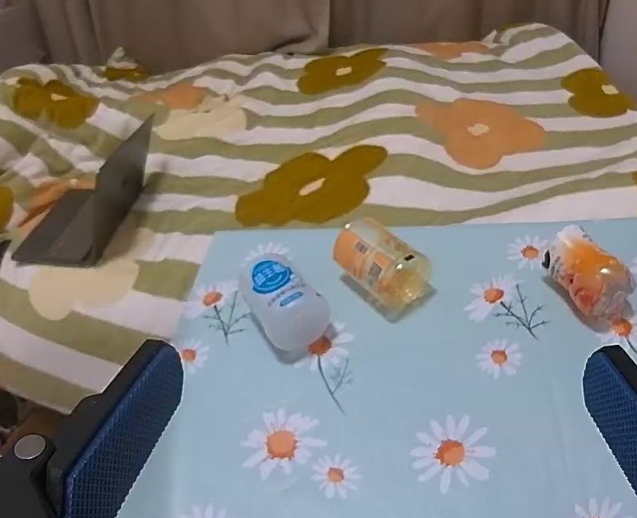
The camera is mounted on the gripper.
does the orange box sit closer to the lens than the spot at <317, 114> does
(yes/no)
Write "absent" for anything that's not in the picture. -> absent
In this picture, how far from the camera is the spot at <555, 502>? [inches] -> The depth is 11.4 inches.
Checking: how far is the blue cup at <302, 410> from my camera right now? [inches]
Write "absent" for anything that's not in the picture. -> absent
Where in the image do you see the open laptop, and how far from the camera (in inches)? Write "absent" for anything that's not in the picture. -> <95, 208>, 30.6 inches
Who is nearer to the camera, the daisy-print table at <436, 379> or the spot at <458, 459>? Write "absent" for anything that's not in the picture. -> The spot at <458, 459>, I think.
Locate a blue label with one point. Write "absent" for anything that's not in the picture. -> <270, 276>
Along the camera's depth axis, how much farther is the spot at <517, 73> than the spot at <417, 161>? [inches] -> Approximately 11.5 inches.
